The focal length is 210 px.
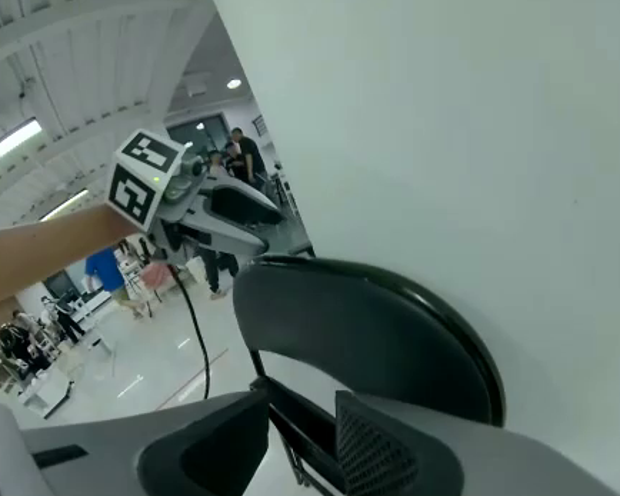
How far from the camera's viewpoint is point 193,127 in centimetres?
554.3

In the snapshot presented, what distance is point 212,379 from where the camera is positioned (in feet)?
4.340

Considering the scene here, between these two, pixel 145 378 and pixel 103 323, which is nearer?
pixel 145 378

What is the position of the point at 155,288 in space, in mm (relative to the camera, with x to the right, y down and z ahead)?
(-2805, 635, 3330)

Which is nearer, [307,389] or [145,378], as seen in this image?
[307,389]

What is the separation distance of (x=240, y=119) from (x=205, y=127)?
1161 mm

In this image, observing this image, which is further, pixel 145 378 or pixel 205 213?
pixel 145 378

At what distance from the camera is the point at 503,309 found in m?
0.118

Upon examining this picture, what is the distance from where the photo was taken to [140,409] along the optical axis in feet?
3.818

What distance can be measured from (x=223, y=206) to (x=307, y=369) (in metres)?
1.230

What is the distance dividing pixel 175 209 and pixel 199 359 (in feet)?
6.209

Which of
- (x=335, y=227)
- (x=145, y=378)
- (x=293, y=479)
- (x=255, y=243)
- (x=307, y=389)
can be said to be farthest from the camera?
(x=145, y=378)

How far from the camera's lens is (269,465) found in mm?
694

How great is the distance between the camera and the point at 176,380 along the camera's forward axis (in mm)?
1392

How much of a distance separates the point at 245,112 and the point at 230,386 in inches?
297.85

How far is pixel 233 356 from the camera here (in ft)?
4.913

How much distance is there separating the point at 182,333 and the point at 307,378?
172.0 cm

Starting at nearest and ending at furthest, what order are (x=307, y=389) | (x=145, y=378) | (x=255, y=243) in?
(x=255, y=243), (x=307, y=389), (x=145, y=378)

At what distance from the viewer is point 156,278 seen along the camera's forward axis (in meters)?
3.354

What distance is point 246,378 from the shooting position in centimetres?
125.8

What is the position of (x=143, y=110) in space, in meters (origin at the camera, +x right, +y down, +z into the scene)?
(-2.378, -2.126, 2.500)

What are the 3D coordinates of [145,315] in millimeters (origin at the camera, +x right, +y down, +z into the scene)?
(-2879, 1069, 3047)

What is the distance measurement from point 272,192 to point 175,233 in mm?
3792
